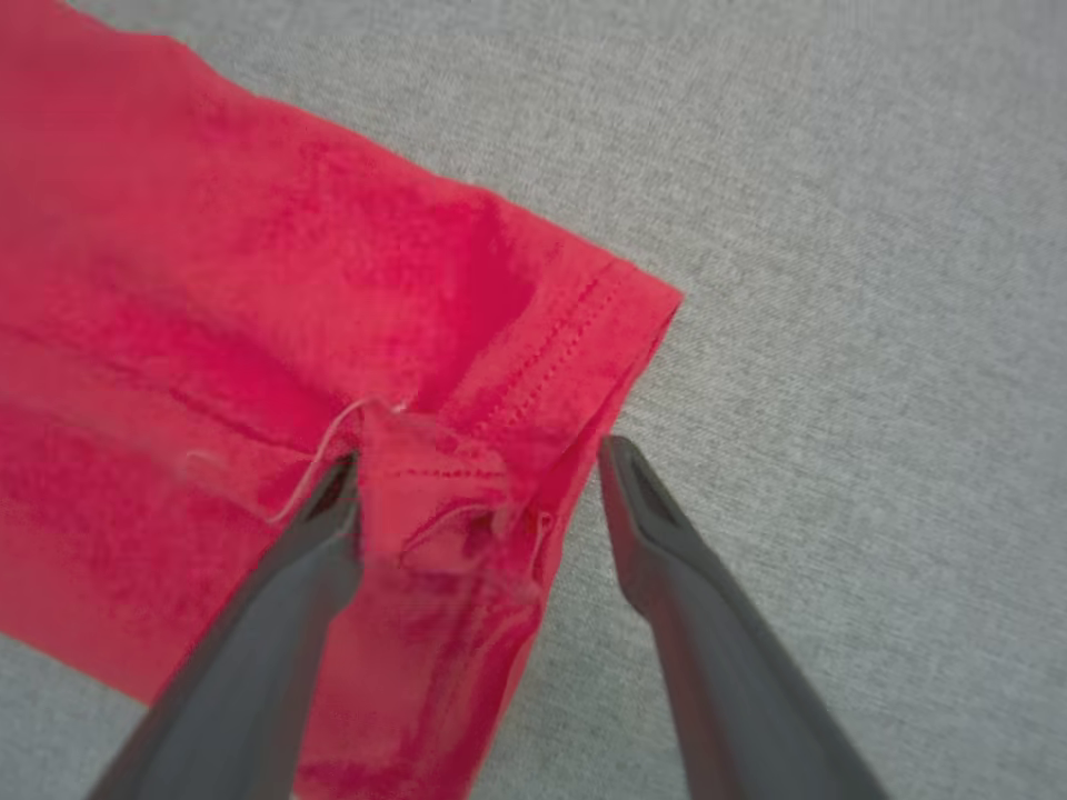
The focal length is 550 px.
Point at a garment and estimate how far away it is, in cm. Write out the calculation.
Position in the image: (128, 296)
Endpoints: (3, 630), (258, 97)
Span in the image = √((258 − 3)² + (630 − 97)²) = 591 px
Real span ≈ 13.9 cm
Depth = focal length × real span / span in the image = 550 × 13.9 / 591 = 12.9 cm
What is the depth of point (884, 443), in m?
0.125
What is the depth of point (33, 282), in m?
0.128
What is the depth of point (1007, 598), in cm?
12.1
